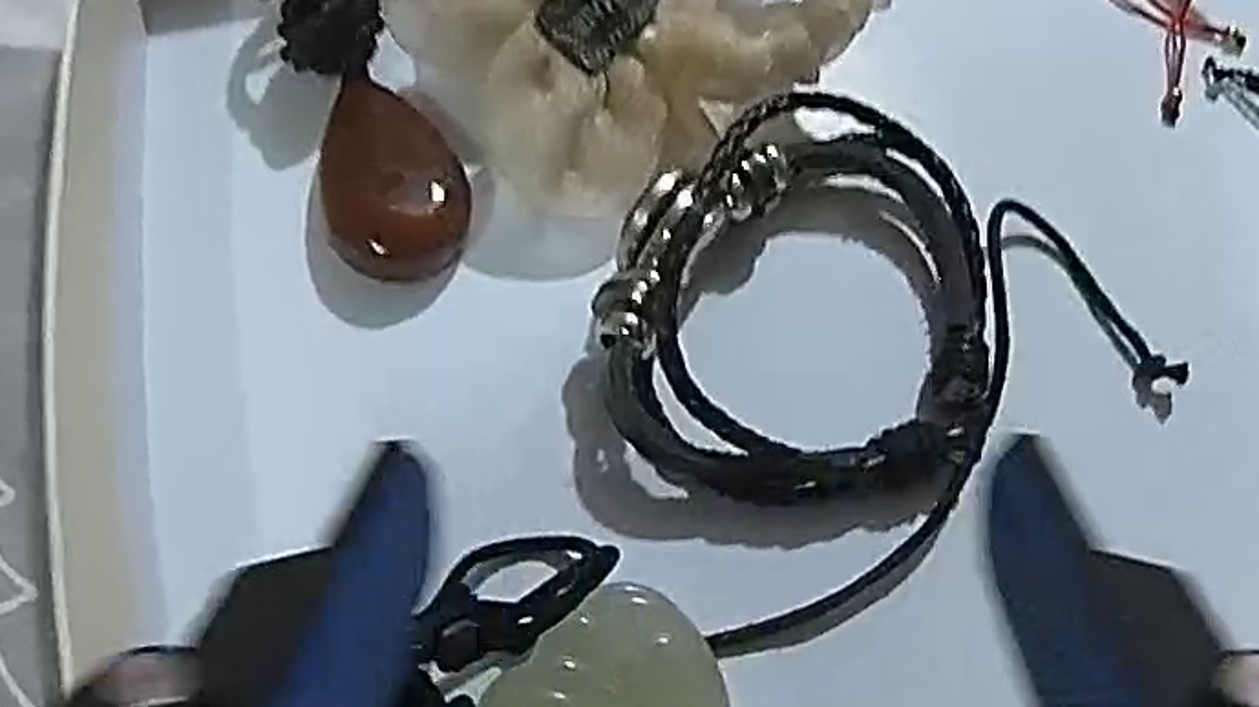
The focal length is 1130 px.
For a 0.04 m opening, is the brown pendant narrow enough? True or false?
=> True
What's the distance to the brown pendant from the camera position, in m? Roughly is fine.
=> 0.17 m
